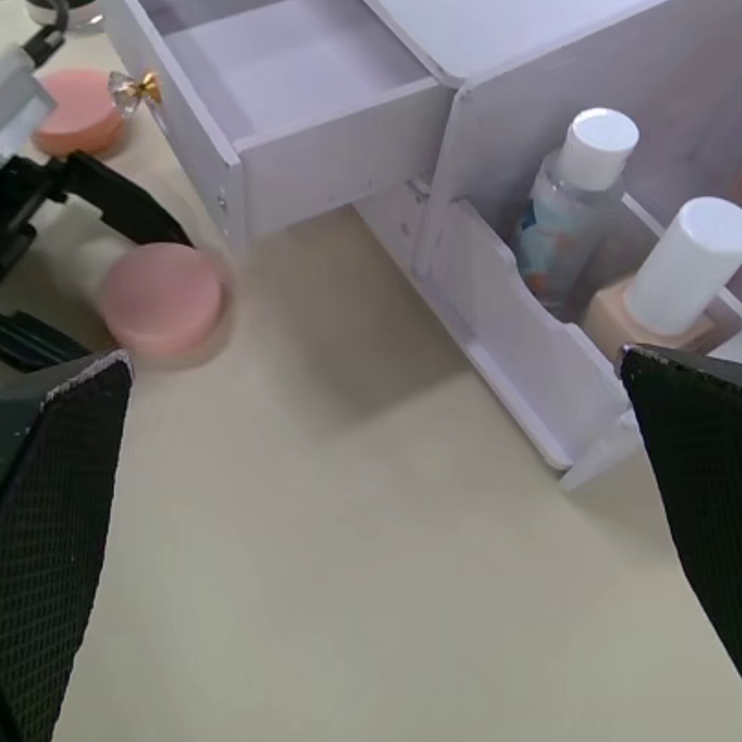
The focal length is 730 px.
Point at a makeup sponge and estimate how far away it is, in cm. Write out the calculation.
Location: (162, 289)
Edges: (100, 301), (221, 301)
Apparent size = 221 − 100 = 121 px
Actual size ≈ 5.4 cm
Depth = focal length × actual size ÷ apparent size = 730 × 5.4 ÷ 121 = 32.6 cm
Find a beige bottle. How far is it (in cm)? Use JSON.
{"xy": [656, 303], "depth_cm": 23.9}
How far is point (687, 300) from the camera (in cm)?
22.8
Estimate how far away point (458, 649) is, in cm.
25.8
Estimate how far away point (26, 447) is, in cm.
6.8
